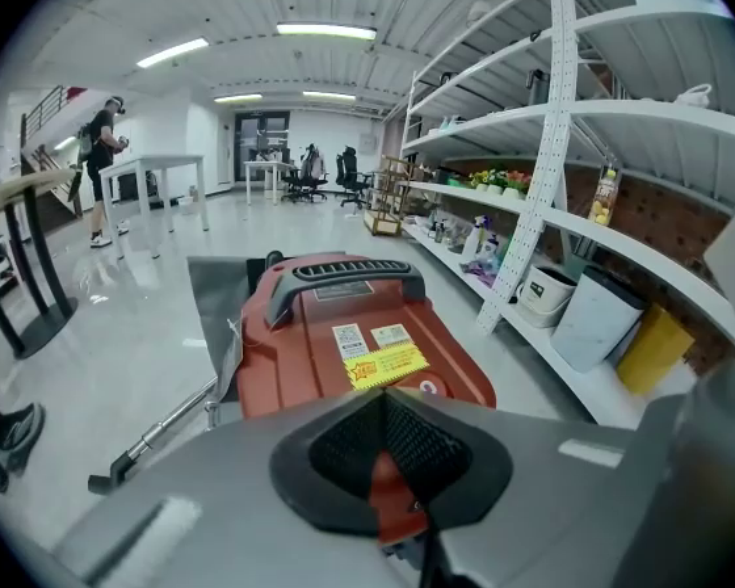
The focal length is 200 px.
[request] Which is farther out, the spot at (295, 201) or the spot at (403, 234)?
[reply] the spot at (295, 201)
[request] Would the spot at (461, 143) be more than 0.6 m from the camera in this shot?
[reply] yep
[request] Tell me which of the spot at (210, 211) and the spot at (553, 239) is more distant from the lens.
[reply] the spot at (210, 211)
